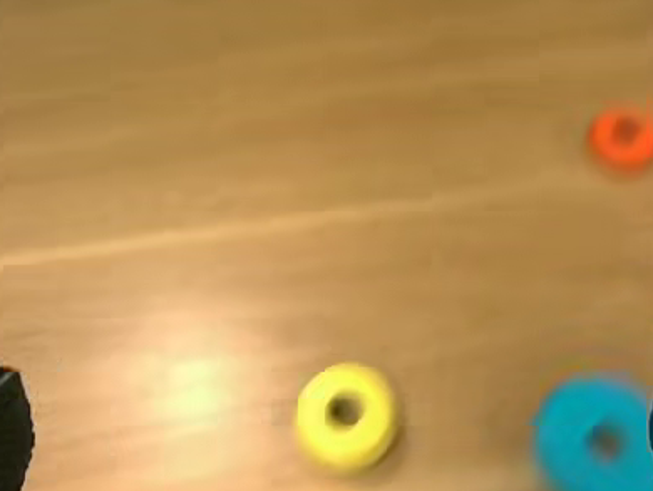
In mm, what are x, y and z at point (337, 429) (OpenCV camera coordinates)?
(5, 83, 308)

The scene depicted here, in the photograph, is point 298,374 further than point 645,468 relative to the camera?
Yes

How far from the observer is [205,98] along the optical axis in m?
0.466

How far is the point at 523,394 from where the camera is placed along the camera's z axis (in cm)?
33.0

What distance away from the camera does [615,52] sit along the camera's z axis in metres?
0.457

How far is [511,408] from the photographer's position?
0.327 m

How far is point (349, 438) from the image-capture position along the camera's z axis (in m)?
0.305

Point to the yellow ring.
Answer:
(345, 416)

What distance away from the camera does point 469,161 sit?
41.3 centimetres

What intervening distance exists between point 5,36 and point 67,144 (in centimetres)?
15.4

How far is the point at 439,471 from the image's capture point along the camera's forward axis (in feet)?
1.028

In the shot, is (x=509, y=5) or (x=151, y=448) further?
(x=509, y=5)

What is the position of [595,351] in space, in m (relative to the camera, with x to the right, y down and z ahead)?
(0.137, 0.053, 0.339)

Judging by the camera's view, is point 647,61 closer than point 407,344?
No

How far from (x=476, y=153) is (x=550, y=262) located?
8.9 centimetres

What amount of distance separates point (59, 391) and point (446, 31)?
0.358 metres

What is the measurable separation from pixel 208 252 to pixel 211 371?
0.246 ft

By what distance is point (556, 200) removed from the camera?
0.392m
